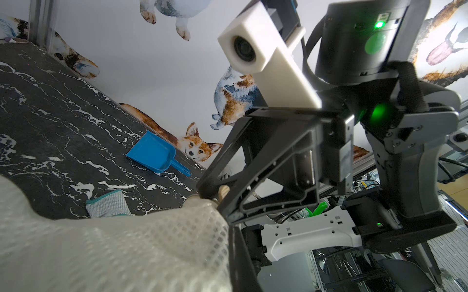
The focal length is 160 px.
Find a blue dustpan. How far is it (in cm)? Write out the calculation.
Position in the image: (151, 152)
Endpoints: (136, 143), (190, 173)
Size in pixels = √((190 − 136)² + (173 − 143)²) = 62 px
Real size ≈ 18.8 cm
Distance = focal length × real size / size in pixels = 160 × 18.8 / 62 = 48.5 cm
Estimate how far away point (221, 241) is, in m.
0.094
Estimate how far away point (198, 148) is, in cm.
66.7
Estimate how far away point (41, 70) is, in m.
0.429
